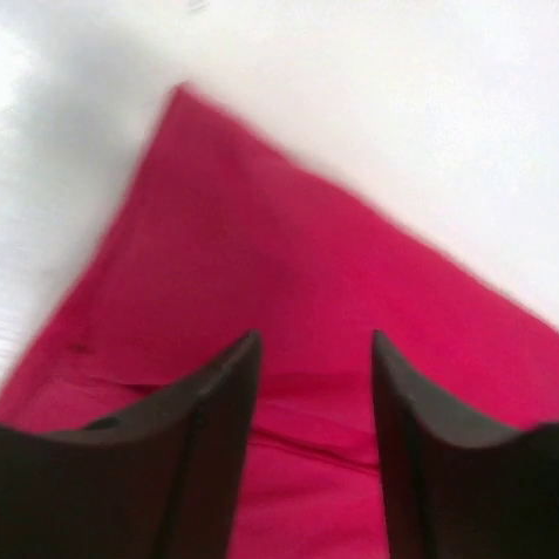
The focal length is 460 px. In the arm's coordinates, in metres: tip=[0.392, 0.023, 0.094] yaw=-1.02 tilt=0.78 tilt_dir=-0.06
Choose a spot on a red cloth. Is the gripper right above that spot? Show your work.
Red cloth: at (229, 240)
Spot straight below the gripper: (238, 283)
Gap right in the picture: about -0.004 m
Gap up in the picture: about 0.020 m
Picture right, in the arm's axes = (cos(yaw), sin(yaw)) = (cos(-1.02), sin(-1.02)) = (0.523, -0.852)
Picture up, in the arm's axes = (-sin(yaw), cos(yaw)) = (0.852, 0.523)
Move = gap right * picture right + gap up * picture up = -0.004 * (0.523, -0.852) + 0.020 * (0.852, 0.523) = (0.015, 0.014) m
Target = tip + move = (0.392, 0.023) + (0.015, 0.014) = (0.407, 0.037) m
Length of the move = sqrt(0.015^2 + 0.014^2) = 0.021 m
Lined up (within 0.02 m)? 0.021 >= 0.02, so no
